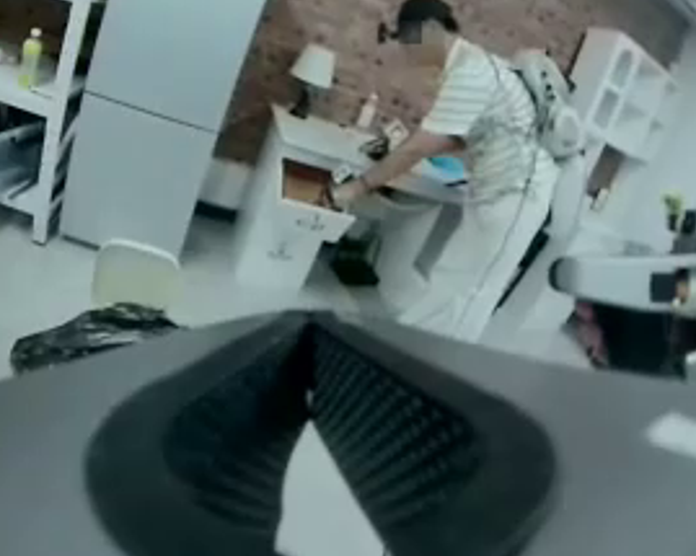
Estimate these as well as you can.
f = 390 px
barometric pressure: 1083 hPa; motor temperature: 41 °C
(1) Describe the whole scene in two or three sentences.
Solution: A person in a striped top and light trousers, wearing a backpack, is reaching towards an open drawer in a white desk. A lamp stands on the desk in front of a brick-patterned wall, with a tall silvery-grey cabinet or fridge to the left and white shelves to the right. The dark, ridged fingers of a gripper are in the foreground.
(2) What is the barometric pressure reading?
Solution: The barometric pressure reading is 1083 hPa.
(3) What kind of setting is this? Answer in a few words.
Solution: An indoor room with furniture
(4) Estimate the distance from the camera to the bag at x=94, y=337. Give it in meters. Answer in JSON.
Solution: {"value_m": 0.77}
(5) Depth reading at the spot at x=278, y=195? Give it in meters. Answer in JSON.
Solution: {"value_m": 1.46}
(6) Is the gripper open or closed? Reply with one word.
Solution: Closed
